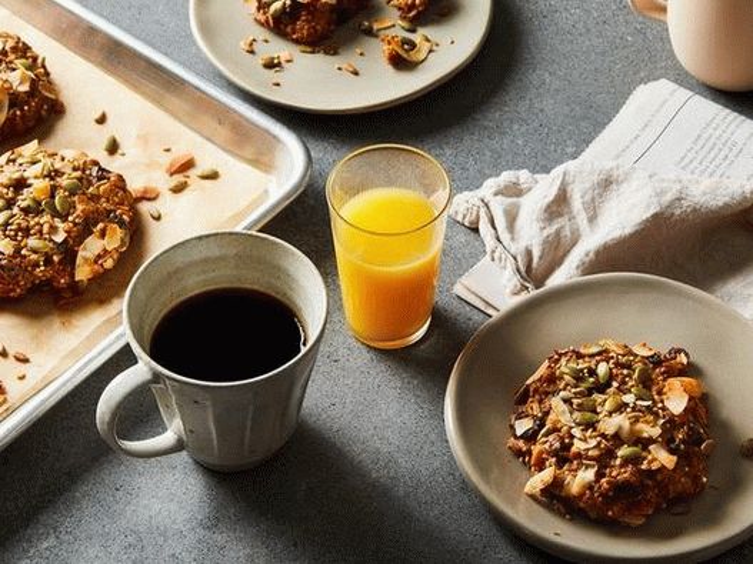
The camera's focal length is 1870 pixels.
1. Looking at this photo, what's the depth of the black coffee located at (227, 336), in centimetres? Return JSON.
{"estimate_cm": 82.7}
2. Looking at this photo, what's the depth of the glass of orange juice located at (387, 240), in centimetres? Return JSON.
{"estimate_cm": 86.3}
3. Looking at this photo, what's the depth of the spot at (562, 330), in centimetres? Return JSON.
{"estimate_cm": 88.7}
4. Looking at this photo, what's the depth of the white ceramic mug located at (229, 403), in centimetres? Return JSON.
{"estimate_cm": 79.6}
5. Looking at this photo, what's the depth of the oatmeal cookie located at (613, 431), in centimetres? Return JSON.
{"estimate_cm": 81.8}
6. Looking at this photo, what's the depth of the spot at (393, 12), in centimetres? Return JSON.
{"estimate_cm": 107.9}
